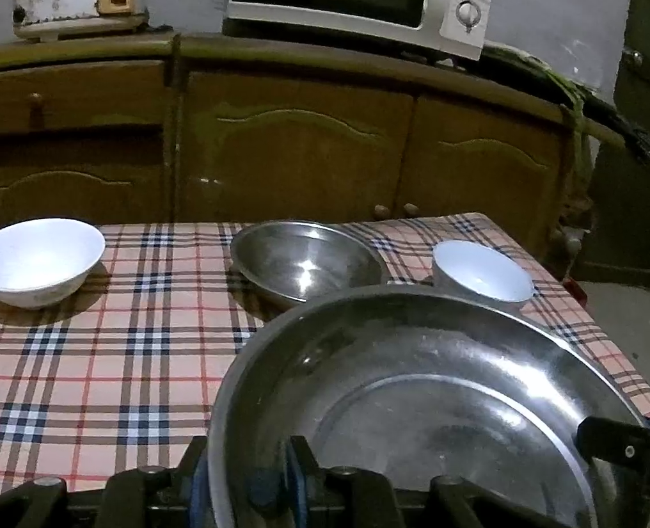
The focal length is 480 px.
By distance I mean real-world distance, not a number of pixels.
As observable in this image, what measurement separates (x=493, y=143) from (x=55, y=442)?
0.827 meters

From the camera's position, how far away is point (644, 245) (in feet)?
6.136

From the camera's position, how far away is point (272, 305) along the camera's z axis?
0.500 metres

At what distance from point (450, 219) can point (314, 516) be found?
0.798 metres

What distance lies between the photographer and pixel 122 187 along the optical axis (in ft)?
2.401

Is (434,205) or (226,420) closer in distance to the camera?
(226,420)

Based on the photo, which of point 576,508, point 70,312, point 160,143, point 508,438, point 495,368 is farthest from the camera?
point 160,143

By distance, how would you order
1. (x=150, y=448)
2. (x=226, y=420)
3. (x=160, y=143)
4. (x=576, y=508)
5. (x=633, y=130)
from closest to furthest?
1. (x=226, y=420)
2. (x=576, y=508)
3. (x=150, y=448)
4. (x=160, y=143)
5. (x=633, y=130)

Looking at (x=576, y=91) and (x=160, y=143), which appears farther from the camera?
(x=576, y=91)

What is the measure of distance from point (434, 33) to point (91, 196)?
26.16 inches

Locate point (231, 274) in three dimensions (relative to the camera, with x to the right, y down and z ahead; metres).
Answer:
(-0.107, 0.011, 0.542)

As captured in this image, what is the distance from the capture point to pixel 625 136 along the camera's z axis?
89.3 centimetres

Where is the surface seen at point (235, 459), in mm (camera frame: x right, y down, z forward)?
(-28, 64, 145)

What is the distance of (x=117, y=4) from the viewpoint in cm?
73.0

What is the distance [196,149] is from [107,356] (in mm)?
432

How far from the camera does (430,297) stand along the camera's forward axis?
235 mm

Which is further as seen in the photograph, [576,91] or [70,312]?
[576,91]

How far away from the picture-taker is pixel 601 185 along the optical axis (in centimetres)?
163.5

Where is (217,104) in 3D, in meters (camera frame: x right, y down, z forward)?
(-0.159, -0.253, 0.704)

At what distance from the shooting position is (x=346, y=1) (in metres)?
0.734

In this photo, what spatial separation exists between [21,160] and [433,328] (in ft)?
2.370

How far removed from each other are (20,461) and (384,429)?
268 millimetres

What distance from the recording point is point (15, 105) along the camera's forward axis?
1.951ft
